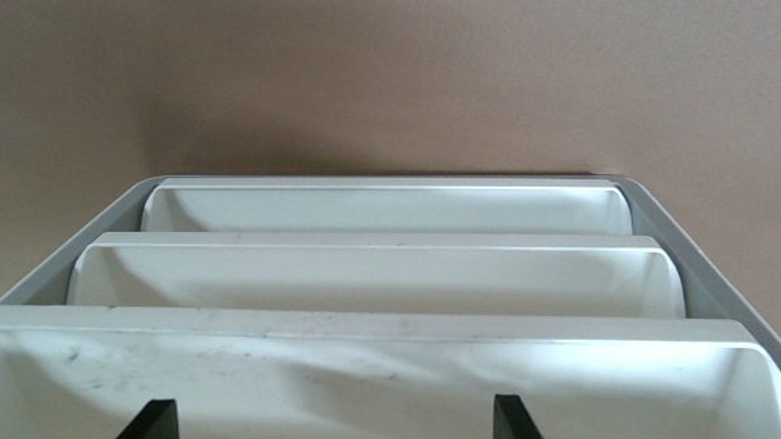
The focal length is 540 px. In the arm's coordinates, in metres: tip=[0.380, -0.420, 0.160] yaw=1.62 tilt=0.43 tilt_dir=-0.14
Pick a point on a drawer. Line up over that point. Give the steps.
Drawer: pixel (370, 399)
Where the gripper would land: (343, 383)
Gap right in the image ≈ 0.009 m
Gap up in the image ≈ -0.005 m
Image right, in the arm's axes = (cos(yaw), sin(yaw)) = (cos(1.62), sin(1.62)) = (-0.049, 0.999)
Image up, in the arm's axes = (-sin(yaw), cos(yaw)) = (-0.999, -0.049)
Move = gap right * image right + gap up * image up = 0.009 * (-0.049, 0.999) + (-0.005) * (-0.999, -0.049) = (0.005, 0.009) m
Goal = tip + move = (0.380, -0.420) + (0.005, 0.009) = (0.385, -0.411) m
Distance to move = sqrt(0.005^2 + 0.009^2) = 0.010 m
Lined up before moving (within 0.02 m)? 0.010 < 0.02, so yes
